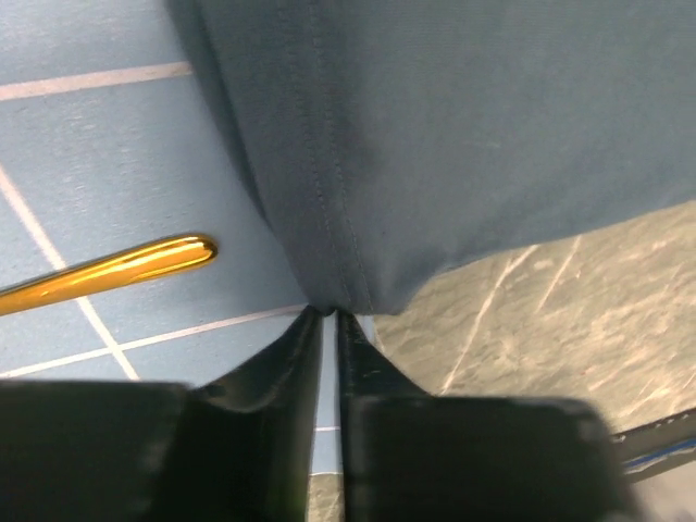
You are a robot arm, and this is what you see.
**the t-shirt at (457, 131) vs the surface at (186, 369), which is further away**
the surface at (186, 369)

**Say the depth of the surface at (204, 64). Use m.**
0.094 meters

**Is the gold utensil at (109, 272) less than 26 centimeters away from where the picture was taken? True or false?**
true

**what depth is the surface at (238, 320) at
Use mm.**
147 millimeters

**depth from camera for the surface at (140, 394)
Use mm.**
34 millimeters

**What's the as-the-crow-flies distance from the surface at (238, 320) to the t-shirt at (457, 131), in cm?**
9.3 centimeters

